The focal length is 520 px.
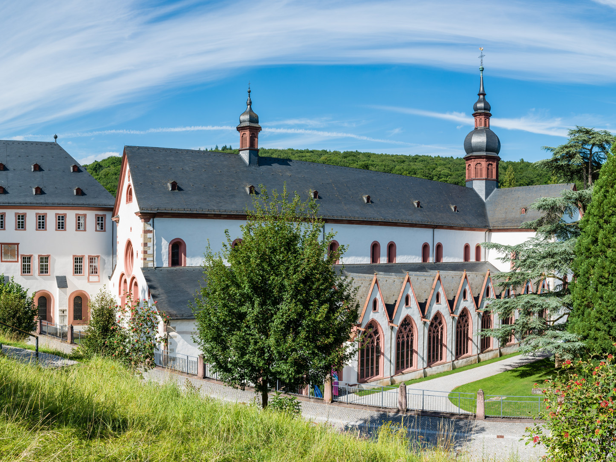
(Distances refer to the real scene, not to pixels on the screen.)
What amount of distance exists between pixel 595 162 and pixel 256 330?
78.3 feet

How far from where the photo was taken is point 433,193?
141 feet

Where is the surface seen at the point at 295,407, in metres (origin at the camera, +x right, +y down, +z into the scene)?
(-0.31, 4.55, 13.48)

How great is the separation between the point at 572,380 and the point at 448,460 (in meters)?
2.57

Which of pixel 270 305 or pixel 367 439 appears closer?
pixel 367 439

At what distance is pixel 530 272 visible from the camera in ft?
89.4

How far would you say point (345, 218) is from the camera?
34596 millimetres

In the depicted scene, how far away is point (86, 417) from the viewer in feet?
28.0

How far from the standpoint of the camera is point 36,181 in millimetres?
40409

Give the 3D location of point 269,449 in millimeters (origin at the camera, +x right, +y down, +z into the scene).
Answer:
(-581, 3389, 8118)

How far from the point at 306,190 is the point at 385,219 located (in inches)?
238

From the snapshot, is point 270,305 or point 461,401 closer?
point 270,305

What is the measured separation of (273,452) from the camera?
313 inches

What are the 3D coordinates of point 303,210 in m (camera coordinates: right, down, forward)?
(-0.12, -0.60, 15.10)

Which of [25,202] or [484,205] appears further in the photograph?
[484,205]

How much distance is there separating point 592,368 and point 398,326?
58.9ft

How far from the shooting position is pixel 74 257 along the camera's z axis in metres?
39.9

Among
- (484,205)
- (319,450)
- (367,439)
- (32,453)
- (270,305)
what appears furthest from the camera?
(484,205)

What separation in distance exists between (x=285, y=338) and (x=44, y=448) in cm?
684

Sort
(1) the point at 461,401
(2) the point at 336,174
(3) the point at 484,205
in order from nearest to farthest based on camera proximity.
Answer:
1. (1) the point at 461,401
2. (2) the point at 336,174
3. (3) the point at 484,205

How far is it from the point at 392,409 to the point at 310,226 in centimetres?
747

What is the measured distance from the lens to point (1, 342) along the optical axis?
24.1 meters

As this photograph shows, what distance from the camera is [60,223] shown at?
39773mm
